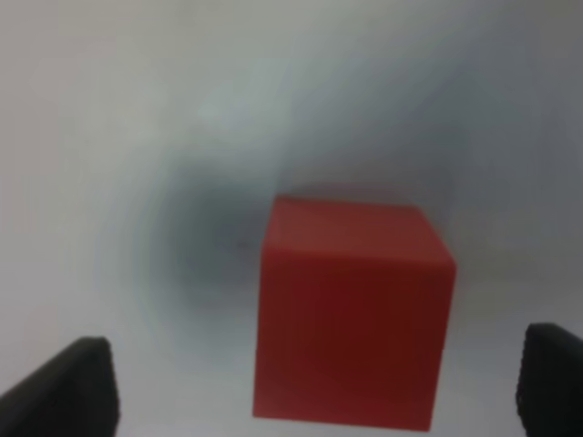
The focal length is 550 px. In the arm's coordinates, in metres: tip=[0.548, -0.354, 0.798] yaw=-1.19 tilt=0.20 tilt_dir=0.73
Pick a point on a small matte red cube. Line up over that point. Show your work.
Small matte red cube: pixel (350, 315)
Going straight down, the gripper lands at: (304, 357)
Offset right in the image ≈ 0.010 m
Offset up in the image ≈ 0.011 m
Image right, in the arm's axes = (cos(yaw), sin(yaw)) = (cos(-1.19), sin(-1.19)) = (0.372, -0.928)
Image up, in the arm's axes = (-sin(yaw), cos(yaw)) = (0.928, 0.372)
Move = offset right · image right + offset up · image up = 0.010 · (0.372, -0.928) + 0.011 · (0.928, 0.372) = (0.014, -0.005) m
Goal = tip + move = (0.548, -0.354) + (0.014, -0.005) = (0.562, -0.359) m
Length of the move = √(0.014² + (-0.005)²) = 0.015 m
Already lined up (within 0.02 m)? 0.015 < 0.02, so yes
